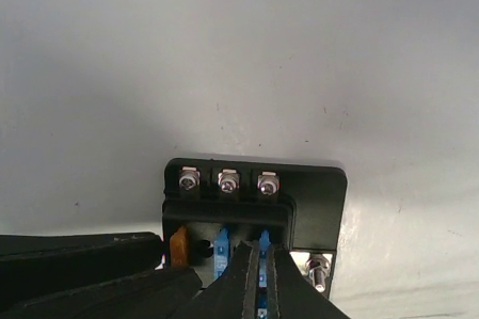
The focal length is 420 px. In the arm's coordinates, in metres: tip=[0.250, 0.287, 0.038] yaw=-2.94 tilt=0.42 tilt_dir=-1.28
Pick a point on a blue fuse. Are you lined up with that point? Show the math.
Blue fuse: at (221, 246)
Going straight down, the gripper lands at: (256, 238)
Gap right in the image ≈ -0.013 m
Gap up in the image ≈ -0.002 m
Image right, in the arm's axes = (cos(yaw), sin(yaw)) = (cos(-2.94), sin(-2.94)) = (-0.980, -0.200)
Image up, in the arm's axes = (-sin(yaw), cos(yaw)) = (0.200, -0.980)
Move = gap right * image right + gap up * image up = -0.013 * (-0.980, -0.200) + (-0.002) * (0.200, -0.980) = (0.012, 0.005) m
Target = tip + move = (0.250, 0.287) + (0.012, 0.005) = (0.262, 0.292) m
Distance to move = sqrt(0.012^2 + 0.005^2) = 0.013 m
Lined up (within 0.02 m)? 0.013 < 0.02, so yes
